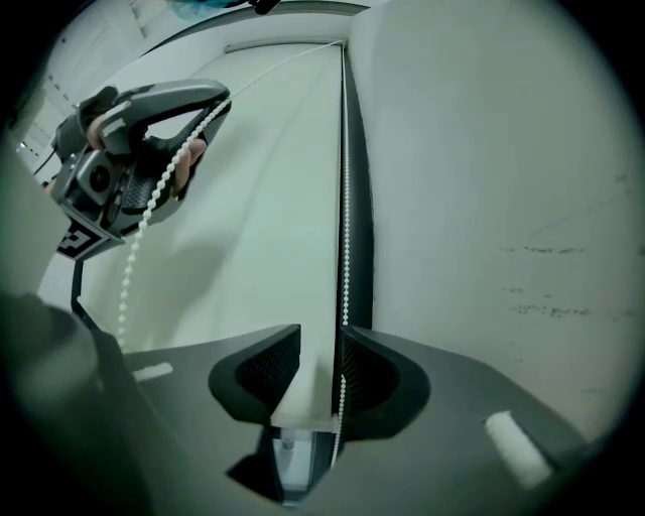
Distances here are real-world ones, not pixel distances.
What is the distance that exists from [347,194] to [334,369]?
0.221m

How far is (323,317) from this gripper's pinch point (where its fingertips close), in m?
0.071

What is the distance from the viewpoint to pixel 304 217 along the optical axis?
0.686ft

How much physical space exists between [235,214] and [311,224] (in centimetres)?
11.3

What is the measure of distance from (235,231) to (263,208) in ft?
0.169

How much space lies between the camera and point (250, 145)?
8.92 inches

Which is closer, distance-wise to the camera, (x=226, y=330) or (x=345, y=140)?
(x=226, y=330)

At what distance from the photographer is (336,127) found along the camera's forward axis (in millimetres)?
262

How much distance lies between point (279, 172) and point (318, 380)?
298mm

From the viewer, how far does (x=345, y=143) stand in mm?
215

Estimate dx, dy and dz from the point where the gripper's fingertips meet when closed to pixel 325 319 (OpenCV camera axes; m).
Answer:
(0.008, 0.024, 0.068)

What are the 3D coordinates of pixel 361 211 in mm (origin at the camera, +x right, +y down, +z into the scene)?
(47, -57, 186)

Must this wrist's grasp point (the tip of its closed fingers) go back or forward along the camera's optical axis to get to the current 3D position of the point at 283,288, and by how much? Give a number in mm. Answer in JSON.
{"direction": "forward", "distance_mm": 72}

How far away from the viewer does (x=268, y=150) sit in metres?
0.228

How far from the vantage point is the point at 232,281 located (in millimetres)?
173

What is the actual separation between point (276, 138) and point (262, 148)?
0.116 ft

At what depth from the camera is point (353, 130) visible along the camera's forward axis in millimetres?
224

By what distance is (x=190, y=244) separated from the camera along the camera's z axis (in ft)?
0.588

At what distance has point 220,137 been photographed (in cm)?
22.6

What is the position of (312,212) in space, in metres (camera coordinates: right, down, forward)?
(-0.016, -0.063, 0.213)

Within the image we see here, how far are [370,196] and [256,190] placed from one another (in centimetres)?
16.6

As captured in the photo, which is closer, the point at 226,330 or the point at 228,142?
the point at 226,330

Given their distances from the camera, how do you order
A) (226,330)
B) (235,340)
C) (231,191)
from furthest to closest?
(231,191), (226,330), (235,340)

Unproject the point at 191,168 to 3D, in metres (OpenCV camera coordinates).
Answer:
(-0.121, -0.080, 0.102)

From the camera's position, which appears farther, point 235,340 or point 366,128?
point 366,128

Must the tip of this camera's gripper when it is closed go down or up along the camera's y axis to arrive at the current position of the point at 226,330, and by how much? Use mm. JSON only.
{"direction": "down", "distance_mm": 39}

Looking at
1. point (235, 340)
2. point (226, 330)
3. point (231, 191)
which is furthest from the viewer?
point (231, 191)
